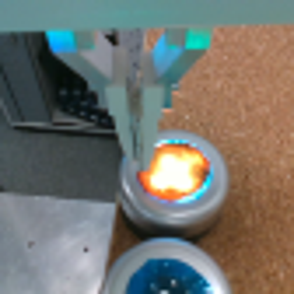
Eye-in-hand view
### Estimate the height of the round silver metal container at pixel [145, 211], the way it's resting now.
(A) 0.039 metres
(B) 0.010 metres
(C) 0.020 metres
(A)

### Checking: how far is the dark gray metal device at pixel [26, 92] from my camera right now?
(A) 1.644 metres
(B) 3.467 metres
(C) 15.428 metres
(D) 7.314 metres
(A)

